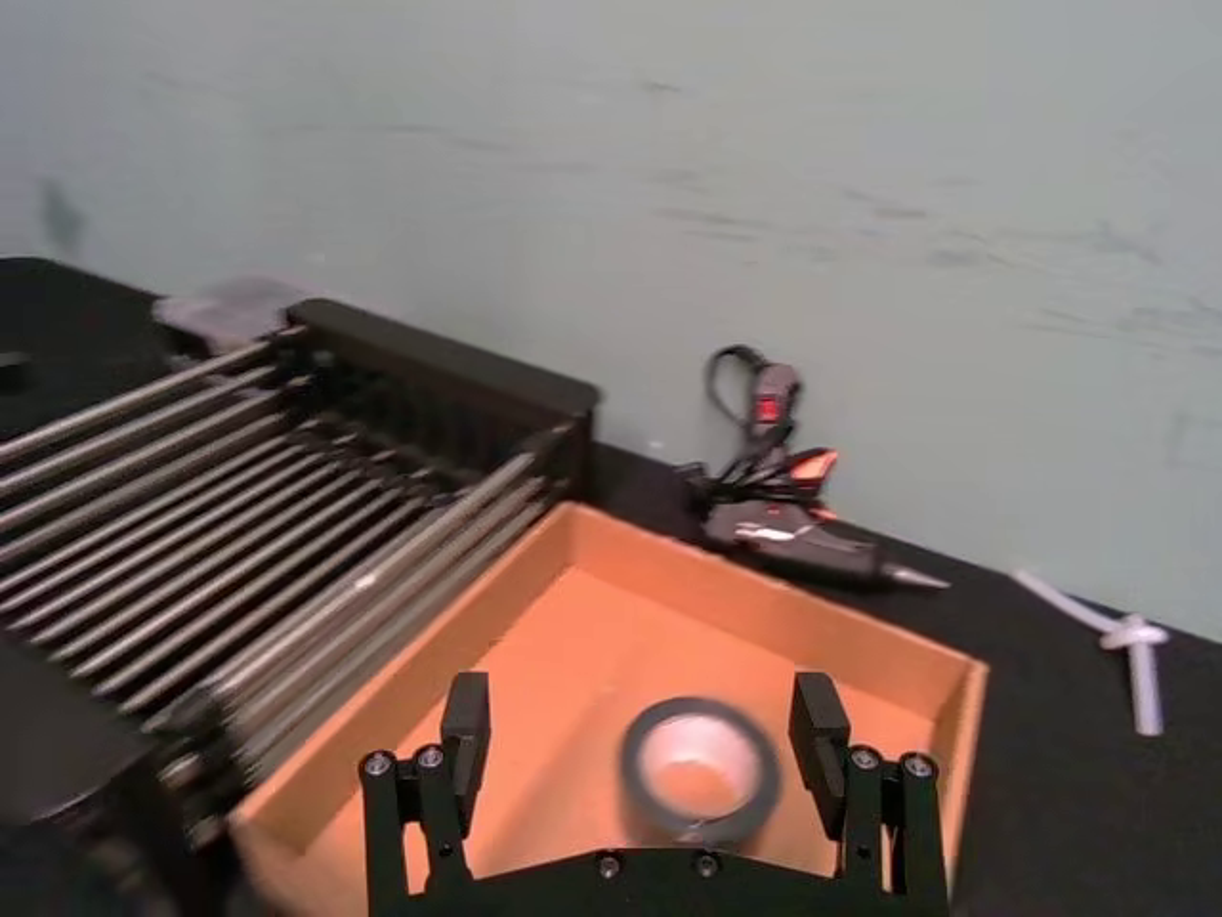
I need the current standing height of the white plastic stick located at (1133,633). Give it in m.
Approx. 0.022 m.
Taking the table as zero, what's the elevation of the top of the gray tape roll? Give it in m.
Approx. 0.030 m.
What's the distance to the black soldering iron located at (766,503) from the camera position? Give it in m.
Approx. 0.400 m.
